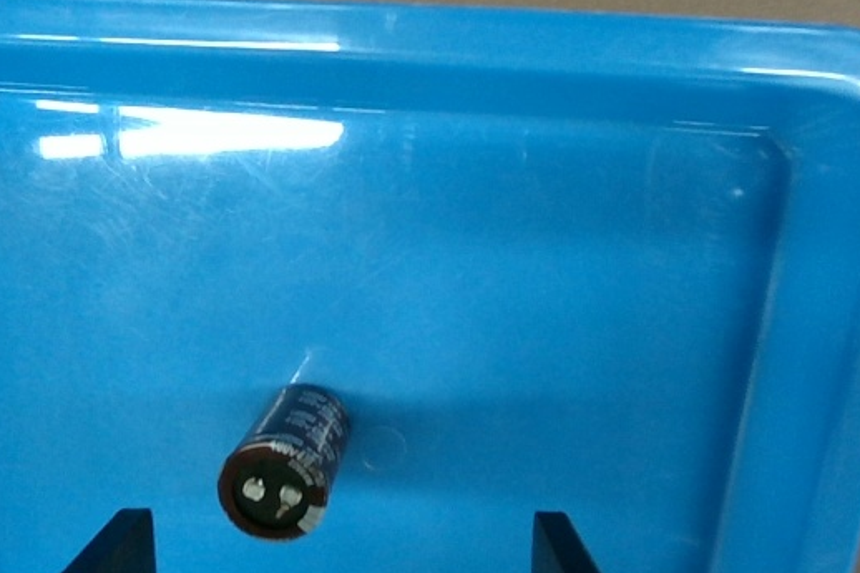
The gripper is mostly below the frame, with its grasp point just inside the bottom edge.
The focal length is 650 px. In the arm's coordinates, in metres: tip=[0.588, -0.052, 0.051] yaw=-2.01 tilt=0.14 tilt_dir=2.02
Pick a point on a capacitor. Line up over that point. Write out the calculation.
Capacitor: at (288, 464)
Where the gripper would land: (367, 458)
Offset right in the image ~ -0.015 m
Offset up in the image ~ 0.020 m
Image right, in the arm's axes = (cos(yaw), sin(yaw)) = (cos(-2.01), sin(-2.01)) = (-0.425, -0.905)
Image up, in the arm's axes = (-sin(yaw), cos(yaw)) = (0.905, -0.425)
Move = offset right * image right + offset up * image up = -0.015 * (-0.425, -0.905) + 0.020 * (0.905, -0.425) = (0.024, 0.005) m
Target = tip + move = (0.588, -0.052) + (0.024, 0.005) = (0.612, -0.047) m
Length of the move = sqrt(0.024**2 + 0.005**2) = 0.025 m
Lined up to begin with (within 0.02 m)? 0.025 >= 0.02, so no
